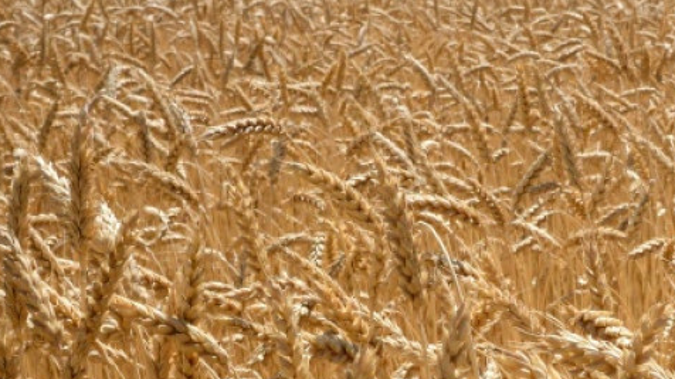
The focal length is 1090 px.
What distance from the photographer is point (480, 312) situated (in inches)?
63.2

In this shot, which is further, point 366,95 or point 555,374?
point 366,95

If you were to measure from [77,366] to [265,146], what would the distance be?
2.70m

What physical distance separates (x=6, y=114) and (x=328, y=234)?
2.14 meters

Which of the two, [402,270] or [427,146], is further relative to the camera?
[427,146]

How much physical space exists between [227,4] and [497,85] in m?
3.73

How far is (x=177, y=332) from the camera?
1.14 metres

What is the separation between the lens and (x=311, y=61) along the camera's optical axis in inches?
186

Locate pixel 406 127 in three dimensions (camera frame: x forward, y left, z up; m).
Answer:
(2.23, -0.14, 0.13)

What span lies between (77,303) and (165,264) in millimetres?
1105

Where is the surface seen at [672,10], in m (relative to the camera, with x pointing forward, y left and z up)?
(8.26, -2.58, 1.37)

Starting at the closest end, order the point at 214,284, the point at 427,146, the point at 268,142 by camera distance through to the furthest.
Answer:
the point at 214,284
the point at 427,146
the point at 268,142

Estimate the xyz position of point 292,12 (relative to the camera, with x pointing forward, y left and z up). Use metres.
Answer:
(6.28, 0.26, 1.02)

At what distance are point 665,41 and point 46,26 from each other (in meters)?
3.16

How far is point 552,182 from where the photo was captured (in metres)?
2.52

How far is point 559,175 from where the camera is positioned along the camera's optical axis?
2.91 metres

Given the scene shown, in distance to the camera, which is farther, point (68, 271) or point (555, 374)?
point (68, 271)

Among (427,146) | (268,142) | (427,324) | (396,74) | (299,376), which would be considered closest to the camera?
(299,376)

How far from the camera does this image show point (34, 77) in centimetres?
512

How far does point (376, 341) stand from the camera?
145cm

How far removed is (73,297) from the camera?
1.85 meters

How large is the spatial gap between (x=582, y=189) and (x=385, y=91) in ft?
6.69

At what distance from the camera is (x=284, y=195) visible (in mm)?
3736
